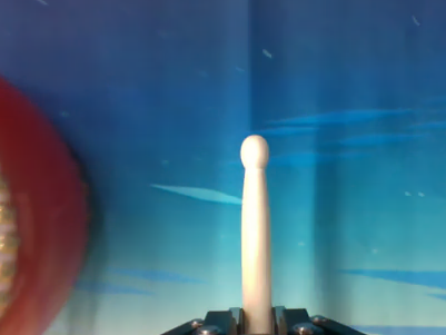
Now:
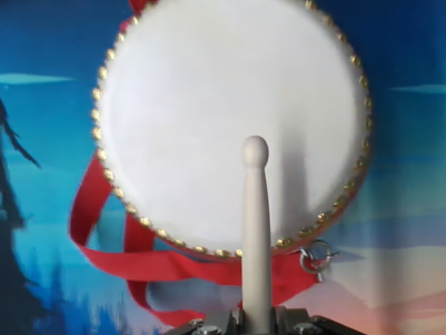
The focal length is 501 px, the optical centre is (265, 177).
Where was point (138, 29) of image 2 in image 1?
out of view
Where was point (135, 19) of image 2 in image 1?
out of view
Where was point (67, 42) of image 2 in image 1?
out of view
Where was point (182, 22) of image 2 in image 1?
out of view
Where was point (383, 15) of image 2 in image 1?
[157, 91]
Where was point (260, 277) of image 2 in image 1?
moved
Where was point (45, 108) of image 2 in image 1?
out of view
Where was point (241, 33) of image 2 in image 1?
out of view
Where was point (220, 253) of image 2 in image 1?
out of view
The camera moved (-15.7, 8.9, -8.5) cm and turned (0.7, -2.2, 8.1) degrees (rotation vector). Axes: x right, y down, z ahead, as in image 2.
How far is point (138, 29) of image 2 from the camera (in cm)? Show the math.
Match in image 1: out of view, so can't triangulate
Estimated depth ≈ 29.6 cm
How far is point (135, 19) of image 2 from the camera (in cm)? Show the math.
Match in image 1: out of view, so can't triangulate
Estimated depth ≈ 29.9 cm
